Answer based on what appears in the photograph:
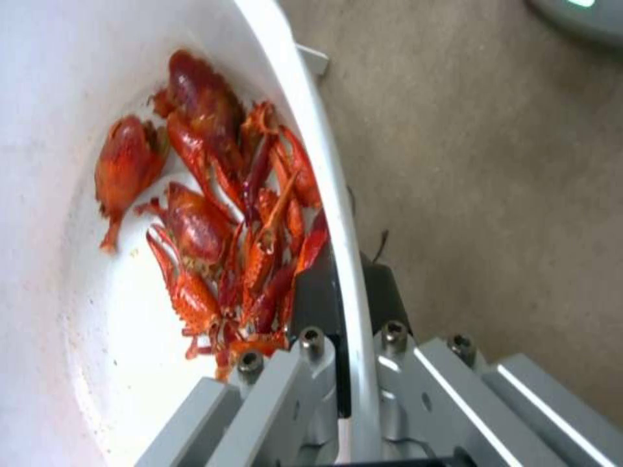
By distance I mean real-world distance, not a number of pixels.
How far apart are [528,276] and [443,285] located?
0.718 ft

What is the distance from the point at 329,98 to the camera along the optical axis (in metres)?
1.19

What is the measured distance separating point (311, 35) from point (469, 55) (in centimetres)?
62.0

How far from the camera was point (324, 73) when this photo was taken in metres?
1.24

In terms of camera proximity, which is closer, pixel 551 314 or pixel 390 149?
pixel 551 314

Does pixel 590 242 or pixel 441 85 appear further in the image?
pixel 441 85

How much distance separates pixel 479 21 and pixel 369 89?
1.178 feet

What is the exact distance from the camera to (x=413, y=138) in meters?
1.02

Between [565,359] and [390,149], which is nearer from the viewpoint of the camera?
[565,359]

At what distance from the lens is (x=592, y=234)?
2.451 ft

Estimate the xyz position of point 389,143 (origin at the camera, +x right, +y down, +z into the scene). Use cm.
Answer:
(26.0, -23.0, 107.2)

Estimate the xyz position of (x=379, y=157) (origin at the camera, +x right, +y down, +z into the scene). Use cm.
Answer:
(23.2, -19.7, 109.6)

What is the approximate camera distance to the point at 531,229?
82.2cm

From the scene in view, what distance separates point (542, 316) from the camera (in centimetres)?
80.9

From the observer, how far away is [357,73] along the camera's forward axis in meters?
1.15

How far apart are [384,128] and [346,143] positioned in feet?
0.50

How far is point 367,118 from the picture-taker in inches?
44.24
